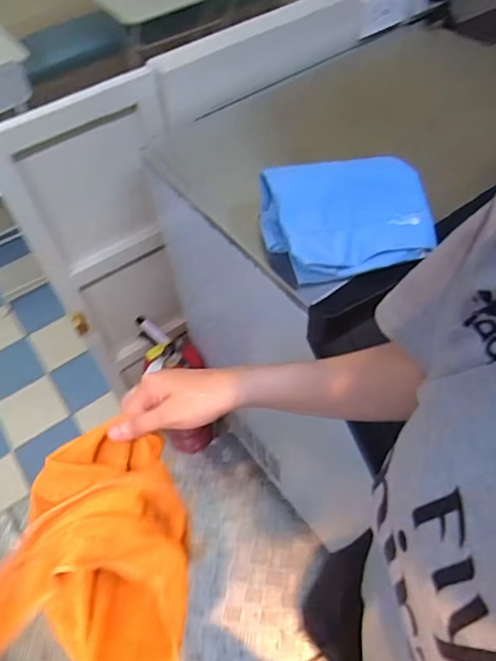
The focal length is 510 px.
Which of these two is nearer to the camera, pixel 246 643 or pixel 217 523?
pixel 246 643

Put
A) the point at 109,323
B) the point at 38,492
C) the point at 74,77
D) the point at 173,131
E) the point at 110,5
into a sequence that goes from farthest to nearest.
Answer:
the point at 74,77 > the point at 110,5 > the point at 109,323 > the point at 173,131 > the point at 38,492

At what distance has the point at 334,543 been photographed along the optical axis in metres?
1.23

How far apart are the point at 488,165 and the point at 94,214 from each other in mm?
690

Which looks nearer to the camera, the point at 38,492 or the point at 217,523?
the point at 38,492

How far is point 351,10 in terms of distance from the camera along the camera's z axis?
2.832ft

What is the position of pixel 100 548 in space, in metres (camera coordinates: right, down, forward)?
(-0.109, 0.161, 0.373)

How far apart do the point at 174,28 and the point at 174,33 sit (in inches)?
1.54

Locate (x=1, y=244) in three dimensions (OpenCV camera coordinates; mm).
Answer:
(-945, -331, 1939)

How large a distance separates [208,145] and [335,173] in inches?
11.84

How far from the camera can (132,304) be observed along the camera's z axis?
3.691 feet

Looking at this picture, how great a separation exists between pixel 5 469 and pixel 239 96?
1227 mm

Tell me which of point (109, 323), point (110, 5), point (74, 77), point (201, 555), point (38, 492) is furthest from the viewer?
point (74, 77)

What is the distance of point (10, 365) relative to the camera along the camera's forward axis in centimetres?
178.0

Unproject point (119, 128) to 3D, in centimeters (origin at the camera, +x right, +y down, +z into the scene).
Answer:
(-20.5, -32.3, 80.8)

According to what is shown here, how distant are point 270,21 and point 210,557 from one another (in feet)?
3.86

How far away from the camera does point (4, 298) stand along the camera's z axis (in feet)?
5.89

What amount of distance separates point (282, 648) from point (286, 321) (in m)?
0.75

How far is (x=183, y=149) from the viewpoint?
838 mm

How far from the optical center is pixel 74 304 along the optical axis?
101.1 centimetres

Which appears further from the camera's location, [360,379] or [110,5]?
[110,5]

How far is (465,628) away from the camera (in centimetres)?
22.3

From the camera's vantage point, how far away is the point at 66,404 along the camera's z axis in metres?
1.67
